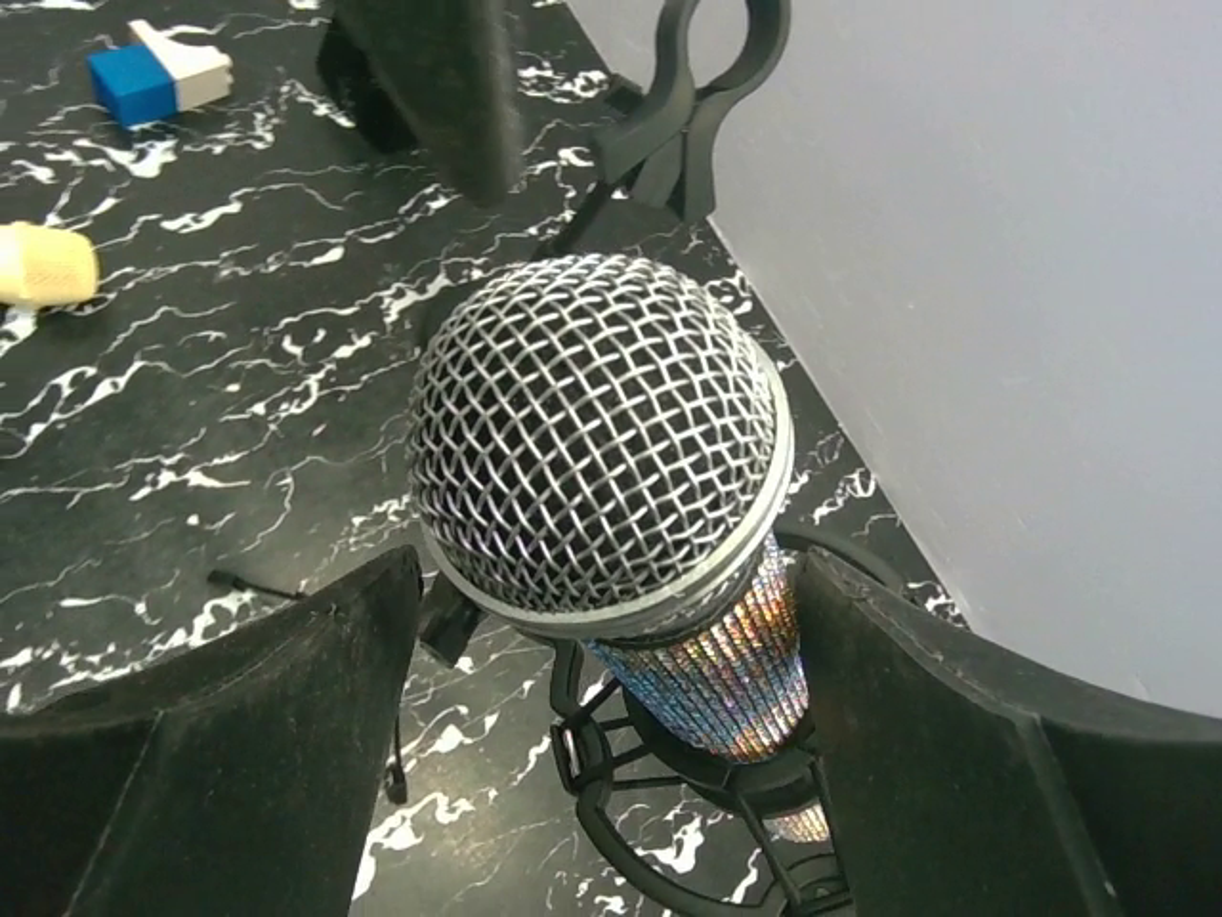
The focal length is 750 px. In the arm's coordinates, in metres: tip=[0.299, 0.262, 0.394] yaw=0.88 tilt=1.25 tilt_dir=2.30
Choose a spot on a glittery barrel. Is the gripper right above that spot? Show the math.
Glittery barrel: pixel (722, 669)
Spot straight below the gripper: (604, 565)
Gap right in the picture ≈ 0.012 m
Gap up in the picture ≈ -0.021 m
Picture right, in the arm's axes = (cos(yaw), sin(yaw)) = (cos(0.88), sin(0.88)) = (0.637, 0.771)
Picture up, in the arm's axes = (-sin(yaw), cos(yaw)) = (-0.771, 0.637)
Move = gap right × picture right + gap up × picture up = 0.012 × (0.637, 0.771) + (-0.021) × (-0.771, 0.637) = (0.024, -0.004) m
Goal = tip + move = (0.299, 0.262) + (0.024, -0.004) = (0.323, 0.258) m
Length of the move = √(0.024² + (-0.004)²) = 0.024 m
Lined up (within 0.02 m)? 0.024 ≥ 0.02, so no
